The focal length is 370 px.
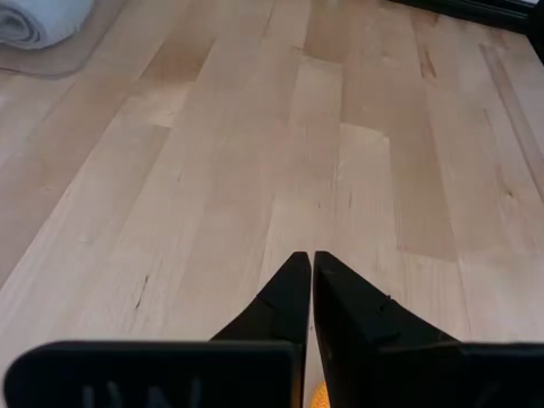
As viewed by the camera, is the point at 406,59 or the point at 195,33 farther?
the point at 406,59

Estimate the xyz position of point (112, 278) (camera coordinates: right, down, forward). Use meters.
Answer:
(-0.095, 0.045, 0.220)

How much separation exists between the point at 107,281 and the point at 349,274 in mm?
179

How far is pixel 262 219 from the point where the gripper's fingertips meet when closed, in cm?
15.7

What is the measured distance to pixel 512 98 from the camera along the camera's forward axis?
43.1 cm

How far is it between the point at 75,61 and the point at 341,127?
9.91 inches

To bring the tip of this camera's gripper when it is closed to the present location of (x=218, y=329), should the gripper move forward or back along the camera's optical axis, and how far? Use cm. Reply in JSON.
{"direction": "forward", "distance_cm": 10.3}

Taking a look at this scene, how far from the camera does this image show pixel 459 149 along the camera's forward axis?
13.88 inches

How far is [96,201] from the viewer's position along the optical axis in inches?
9.90

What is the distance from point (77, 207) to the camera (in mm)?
245

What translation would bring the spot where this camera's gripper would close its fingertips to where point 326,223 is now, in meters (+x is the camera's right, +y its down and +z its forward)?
(0.029, -0.006, 0.162)

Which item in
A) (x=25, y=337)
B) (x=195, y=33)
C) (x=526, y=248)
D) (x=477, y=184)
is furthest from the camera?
(x=195, y=33)

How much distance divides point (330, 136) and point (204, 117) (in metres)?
0.11

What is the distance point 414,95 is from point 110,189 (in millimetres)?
321

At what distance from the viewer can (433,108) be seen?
38.9 cm

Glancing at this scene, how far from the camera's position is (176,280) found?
0.23 m

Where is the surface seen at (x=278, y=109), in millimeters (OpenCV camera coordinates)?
(6, -88, 342)

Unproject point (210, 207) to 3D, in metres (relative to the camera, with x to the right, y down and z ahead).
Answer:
(-0.044, 0.003, 0.263)

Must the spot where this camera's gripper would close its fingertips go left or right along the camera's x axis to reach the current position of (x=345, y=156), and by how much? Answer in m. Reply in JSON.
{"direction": "right", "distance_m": 0.052}

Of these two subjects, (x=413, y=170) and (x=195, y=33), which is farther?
(x=195, y=33)

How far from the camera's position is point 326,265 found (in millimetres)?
92

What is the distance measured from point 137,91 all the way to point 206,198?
0.13m

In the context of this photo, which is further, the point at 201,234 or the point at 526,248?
the point at 526,248

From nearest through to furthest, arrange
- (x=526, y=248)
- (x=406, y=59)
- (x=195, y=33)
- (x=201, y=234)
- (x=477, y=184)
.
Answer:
(x=201, y=234) → (x=526, y=248) → (x=477, y=184) → (x=195, y=33) → (x=406, y=59)

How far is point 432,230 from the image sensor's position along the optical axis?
28.4 centimetres

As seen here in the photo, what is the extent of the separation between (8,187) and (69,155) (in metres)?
0.04

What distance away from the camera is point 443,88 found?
0.42 metres
